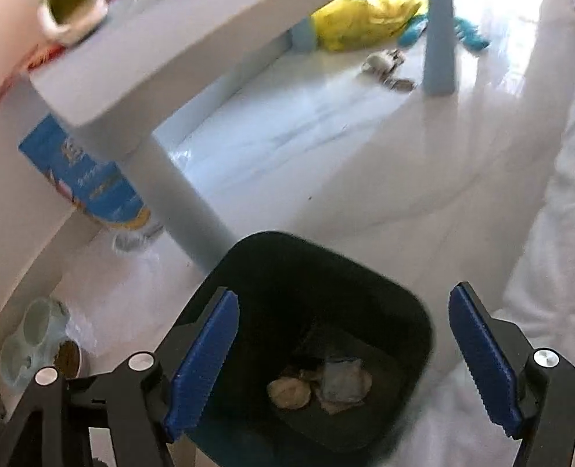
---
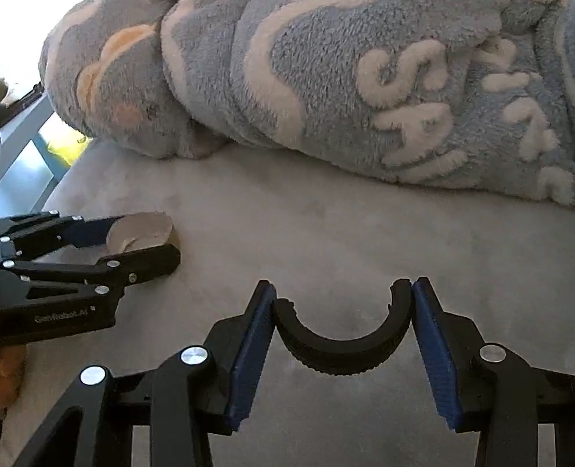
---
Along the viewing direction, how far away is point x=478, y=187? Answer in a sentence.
From where the picture was taken, point x=478, y=187 is about 184 mm away.

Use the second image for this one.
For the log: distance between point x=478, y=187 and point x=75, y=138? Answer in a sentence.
distance from point x=478, y=187 to point x=75, y=138 is roughly 1336 mm

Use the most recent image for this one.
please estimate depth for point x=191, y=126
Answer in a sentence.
Point x=191, y=126 is at a depth of 265 mm.

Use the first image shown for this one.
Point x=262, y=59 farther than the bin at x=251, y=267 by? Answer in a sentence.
From the viewpoint, point x=262, y=59 is farther than the bin at x=251, y=267 by approximately 600 mm.

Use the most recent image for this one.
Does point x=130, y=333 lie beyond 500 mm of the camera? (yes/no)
no

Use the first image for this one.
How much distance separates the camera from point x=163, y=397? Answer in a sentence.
Relative to the camera, point x=163, y=397 sits at a depth of 73 mm.

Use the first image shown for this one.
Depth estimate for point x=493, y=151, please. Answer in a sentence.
Point x=493, y=151 has a depth from the camera of 651 mm.

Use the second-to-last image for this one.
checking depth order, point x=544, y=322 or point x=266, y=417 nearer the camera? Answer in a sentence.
Comparing point x=544, y=322 and point x=266, y=417, the smaller distance from the camera belongs to point x=544, y=322.

